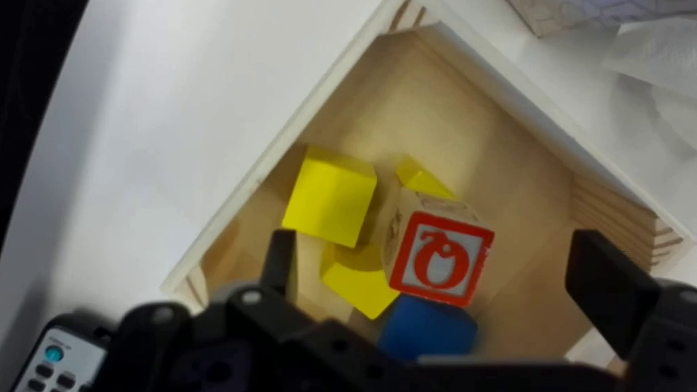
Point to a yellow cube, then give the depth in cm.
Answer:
(331, 196), 17.2 cm

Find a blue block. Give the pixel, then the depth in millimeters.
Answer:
(429, 329), 211 millimeters

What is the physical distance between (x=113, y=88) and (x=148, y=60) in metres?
0.019

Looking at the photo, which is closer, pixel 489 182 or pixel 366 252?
pixel 366 252

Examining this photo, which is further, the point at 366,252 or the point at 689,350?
the point at 366,252

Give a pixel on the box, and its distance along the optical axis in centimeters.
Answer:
[298, 128], 14.5 centimeters

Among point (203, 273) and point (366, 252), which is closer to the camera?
point (203, 273)

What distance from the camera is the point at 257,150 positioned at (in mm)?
214

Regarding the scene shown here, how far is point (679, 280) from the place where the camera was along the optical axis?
0.239m

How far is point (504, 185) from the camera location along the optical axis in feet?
0.731

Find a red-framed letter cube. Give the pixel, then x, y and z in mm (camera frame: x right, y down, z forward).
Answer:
(439, 260), at (28, 20, 156)

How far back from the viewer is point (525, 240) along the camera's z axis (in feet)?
0.754

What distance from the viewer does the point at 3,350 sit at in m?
0.235

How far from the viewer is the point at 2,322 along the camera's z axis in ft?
0.758

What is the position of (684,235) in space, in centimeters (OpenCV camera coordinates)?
(11.1, 1.3, 16.9)

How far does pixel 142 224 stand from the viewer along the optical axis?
0.221 m

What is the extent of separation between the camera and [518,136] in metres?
0.218

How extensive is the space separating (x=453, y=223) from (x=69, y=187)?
165 millimetres

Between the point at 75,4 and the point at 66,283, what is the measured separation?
2.791 ft

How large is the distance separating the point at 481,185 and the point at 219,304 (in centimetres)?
14.0

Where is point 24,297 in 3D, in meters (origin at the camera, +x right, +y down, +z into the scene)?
(-0.149, 0.047, 0.228)
